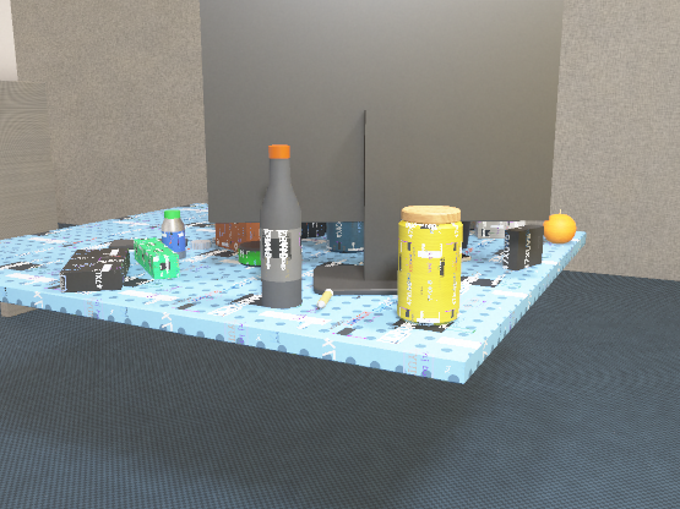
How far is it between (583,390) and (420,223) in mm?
1732

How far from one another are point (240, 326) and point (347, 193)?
0.308 meters

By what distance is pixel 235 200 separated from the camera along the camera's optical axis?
3.686 feet

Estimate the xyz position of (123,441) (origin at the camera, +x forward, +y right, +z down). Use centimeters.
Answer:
(202.6, -63.1, 54.3)

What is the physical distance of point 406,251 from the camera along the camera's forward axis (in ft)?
3.020

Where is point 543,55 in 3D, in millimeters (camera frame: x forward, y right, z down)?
(1095, 316, -310)

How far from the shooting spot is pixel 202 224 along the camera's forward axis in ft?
5.732

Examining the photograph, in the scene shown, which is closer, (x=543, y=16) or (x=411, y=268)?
(x=411, y=268)

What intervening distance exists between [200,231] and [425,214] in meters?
0.864

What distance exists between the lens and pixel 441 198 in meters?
1.135

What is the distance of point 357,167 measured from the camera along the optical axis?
1120 mm

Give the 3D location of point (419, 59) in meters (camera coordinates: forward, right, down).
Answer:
(1.090, 0.123, -0.303)

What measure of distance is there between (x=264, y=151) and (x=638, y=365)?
204.9 cm

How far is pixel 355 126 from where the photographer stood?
110.7cm

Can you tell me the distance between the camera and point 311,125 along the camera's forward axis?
1.104 m

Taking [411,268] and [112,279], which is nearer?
[411,268]

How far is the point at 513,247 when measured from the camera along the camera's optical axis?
124.0 centimetres

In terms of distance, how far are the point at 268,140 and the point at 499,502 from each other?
1.113m

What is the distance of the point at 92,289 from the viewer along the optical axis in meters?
1.105

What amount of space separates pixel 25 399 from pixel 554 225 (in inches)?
71.07
